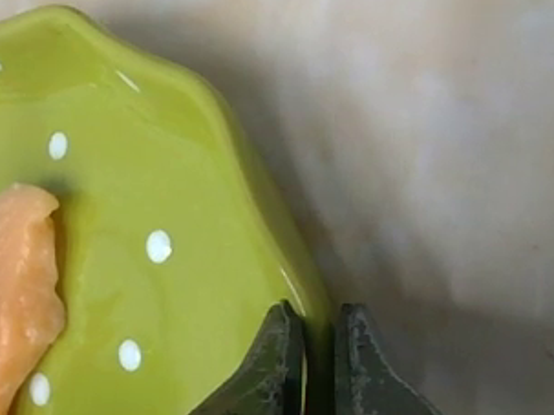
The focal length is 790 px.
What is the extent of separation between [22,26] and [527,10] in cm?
11.4

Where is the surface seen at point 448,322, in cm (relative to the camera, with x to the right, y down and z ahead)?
(3.2, 2.1, 14.5)

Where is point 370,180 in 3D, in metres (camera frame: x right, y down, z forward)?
(0.019, -0.005, 0.157)

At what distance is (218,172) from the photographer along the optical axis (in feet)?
0.544

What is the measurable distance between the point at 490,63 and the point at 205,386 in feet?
0.285

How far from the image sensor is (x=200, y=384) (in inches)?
6.59

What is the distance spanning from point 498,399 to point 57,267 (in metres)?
0.110

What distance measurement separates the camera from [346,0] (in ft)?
0.533

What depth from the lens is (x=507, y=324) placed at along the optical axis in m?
0.138

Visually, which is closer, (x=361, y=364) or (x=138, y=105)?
(x=361, y=364)

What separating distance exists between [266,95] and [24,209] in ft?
0.209

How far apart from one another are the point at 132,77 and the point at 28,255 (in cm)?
5.0

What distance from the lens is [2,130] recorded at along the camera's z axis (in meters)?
0.211

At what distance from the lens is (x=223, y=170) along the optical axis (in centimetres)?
16.3

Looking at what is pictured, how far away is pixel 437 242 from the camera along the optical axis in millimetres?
147

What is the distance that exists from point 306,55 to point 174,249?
50 millimetres

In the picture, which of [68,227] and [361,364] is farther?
[68,227]

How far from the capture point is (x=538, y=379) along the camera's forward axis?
5.27 inches

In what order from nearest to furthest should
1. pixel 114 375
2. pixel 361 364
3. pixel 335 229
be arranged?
pixel 361 364, pixel 335 229, pixel 114 375

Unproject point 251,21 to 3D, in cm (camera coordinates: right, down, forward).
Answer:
(-0.5, -4.2, 17.8)

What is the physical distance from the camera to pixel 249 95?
0.580ft

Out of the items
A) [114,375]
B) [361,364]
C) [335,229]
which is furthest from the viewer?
[114,375]
